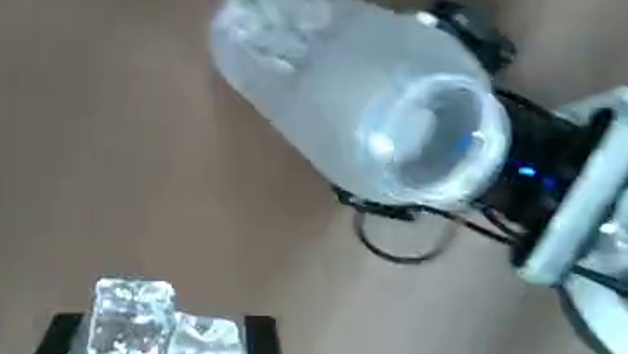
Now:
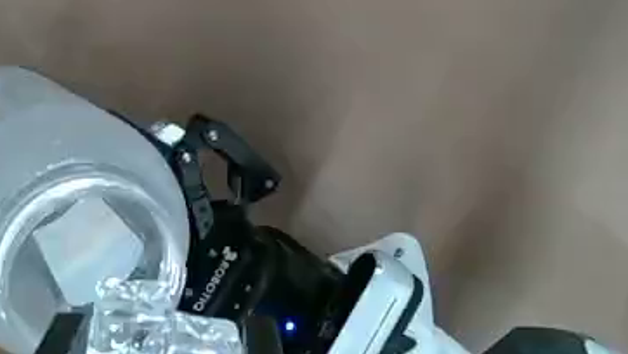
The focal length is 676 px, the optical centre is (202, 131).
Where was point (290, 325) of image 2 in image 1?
[528, 170]
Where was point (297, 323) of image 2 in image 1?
[534, 169]
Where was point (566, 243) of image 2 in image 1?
out of view
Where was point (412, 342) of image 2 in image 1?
out of view
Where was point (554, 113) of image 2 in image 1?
out of view
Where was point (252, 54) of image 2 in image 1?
out of view
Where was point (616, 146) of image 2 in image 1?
out of view
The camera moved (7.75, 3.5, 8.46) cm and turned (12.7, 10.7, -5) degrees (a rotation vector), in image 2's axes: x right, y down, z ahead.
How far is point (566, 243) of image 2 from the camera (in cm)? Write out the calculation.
Match in image 1: out of view, so can't triangulate
Depth by eye ≈ 63.4 cm
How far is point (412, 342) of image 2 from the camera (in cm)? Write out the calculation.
Match in image 1: out of view, so can't triangulate
Depth by eye ≈ 36.6 cm
